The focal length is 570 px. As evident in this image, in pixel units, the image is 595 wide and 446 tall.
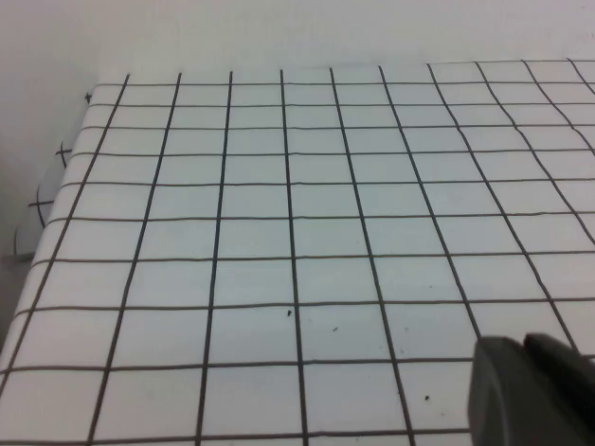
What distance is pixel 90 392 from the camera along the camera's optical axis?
0.287m

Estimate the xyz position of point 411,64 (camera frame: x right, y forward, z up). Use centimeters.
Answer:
(11.6, 58.7, 16.1)

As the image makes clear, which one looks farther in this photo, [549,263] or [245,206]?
[245,206]

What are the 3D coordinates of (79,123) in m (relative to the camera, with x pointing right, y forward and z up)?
(-0.215, 0.567, 0.098)

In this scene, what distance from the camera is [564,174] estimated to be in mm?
438

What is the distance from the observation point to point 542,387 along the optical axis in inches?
3.52

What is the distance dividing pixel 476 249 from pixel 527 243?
0.035 meters

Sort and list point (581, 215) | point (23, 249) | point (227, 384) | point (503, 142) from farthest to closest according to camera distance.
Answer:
1. point (23, 249)
2. point (503, 142)
3. point (581, 215)
4. point (227, 384)

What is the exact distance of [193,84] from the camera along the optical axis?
0.554 m

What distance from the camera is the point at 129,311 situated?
1.082 feet

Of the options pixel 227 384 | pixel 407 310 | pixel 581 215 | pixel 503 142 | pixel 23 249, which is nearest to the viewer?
pixel 227 384

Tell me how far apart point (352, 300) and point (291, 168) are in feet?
0.472

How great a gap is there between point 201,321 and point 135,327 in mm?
37

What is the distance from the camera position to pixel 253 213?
0.400m

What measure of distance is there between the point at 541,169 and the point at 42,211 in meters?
0.428

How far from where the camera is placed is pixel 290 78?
0.565 metres

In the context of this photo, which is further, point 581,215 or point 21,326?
point 581,215

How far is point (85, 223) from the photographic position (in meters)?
0.391

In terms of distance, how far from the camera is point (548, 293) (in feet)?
1.119

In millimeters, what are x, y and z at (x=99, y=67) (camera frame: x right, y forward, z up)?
(-190, 551, 149)

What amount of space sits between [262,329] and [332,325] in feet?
0.128

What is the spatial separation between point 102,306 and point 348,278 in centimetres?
14.6
